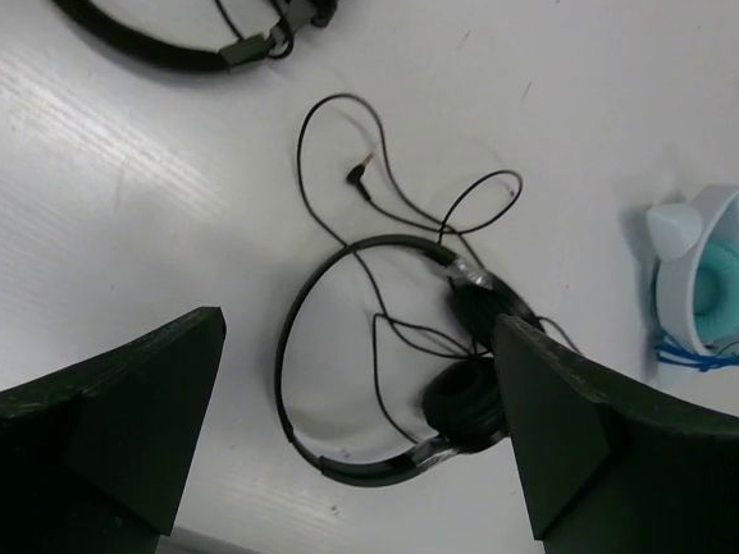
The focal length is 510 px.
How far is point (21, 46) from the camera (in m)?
0.250
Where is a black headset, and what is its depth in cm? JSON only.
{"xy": [461, 404], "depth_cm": 31.9}
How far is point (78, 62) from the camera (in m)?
0.260
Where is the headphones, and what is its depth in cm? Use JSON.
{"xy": [721, 274], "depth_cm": 40.4}
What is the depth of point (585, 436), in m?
0.084
